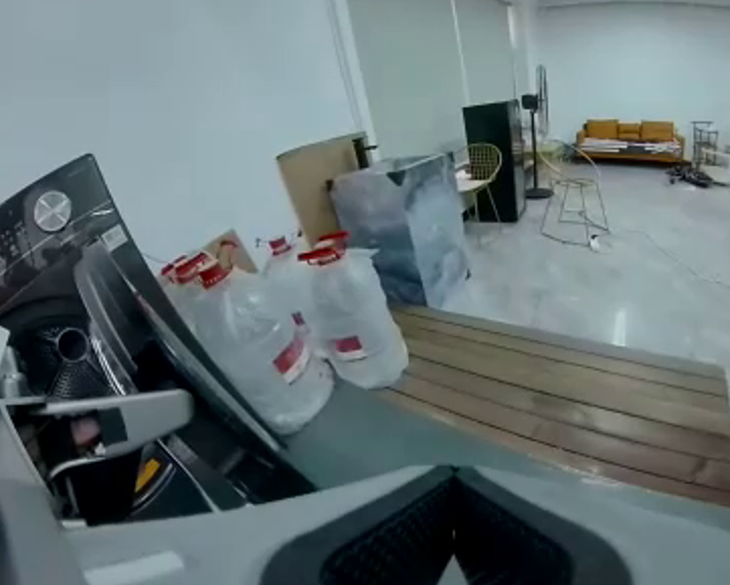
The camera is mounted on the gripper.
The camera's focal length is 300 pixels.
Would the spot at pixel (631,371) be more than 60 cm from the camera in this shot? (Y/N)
Y
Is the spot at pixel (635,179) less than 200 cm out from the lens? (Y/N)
N
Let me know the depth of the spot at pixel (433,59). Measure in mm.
approximately 2348 mm
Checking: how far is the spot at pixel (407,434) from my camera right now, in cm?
approximately 76.2 cm
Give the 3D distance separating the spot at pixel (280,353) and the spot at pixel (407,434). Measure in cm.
approximately 39.9 cm
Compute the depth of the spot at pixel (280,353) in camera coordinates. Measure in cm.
approximately 82.1 cm
